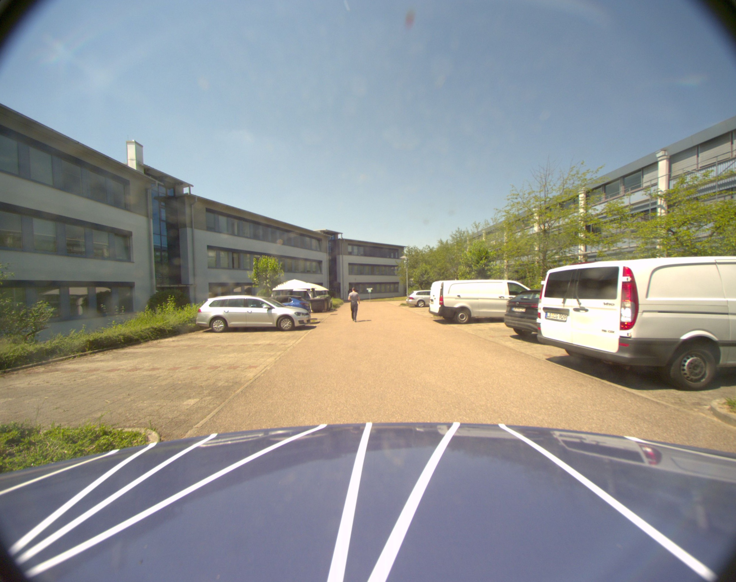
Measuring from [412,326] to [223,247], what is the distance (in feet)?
65.9

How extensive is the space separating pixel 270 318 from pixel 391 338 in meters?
4.98

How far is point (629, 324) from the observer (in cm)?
352

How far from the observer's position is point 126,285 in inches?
627

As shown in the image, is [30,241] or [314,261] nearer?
[30,241]

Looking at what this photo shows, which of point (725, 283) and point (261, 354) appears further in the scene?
point (261, 354)

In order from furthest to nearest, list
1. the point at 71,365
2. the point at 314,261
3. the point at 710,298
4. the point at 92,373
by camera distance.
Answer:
the point at 314,261 → the point at 71,365 → the point at 92,373 → the point at 710,298

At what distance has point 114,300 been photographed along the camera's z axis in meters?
15.4

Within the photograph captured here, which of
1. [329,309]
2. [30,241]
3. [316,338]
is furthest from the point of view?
[329,309]

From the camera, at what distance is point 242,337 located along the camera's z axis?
10.1m

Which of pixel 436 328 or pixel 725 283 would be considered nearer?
pixel 725 283

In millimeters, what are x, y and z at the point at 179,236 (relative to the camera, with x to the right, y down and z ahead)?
(-15366, -4665, 20899)

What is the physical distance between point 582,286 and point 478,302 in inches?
268

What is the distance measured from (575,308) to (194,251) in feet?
80.3

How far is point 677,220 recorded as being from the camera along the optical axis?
9.78 metres

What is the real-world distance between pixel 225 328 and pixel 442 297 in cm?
893

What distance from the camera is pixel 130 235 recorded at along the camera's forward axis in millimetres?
16331

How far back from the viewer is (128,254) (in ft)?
53.8

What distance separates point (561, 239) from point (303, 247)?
27813 millimetres

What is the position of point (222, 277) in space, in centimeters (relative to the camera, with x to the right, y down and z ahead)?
(-1325, -149, 2331)

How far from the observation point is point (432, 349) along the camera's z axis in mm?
7170

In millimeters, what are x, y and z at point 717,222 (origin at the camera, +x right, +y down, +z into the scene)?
(11799, -2418, 8751)

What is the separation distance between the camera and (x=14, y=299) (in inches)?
442
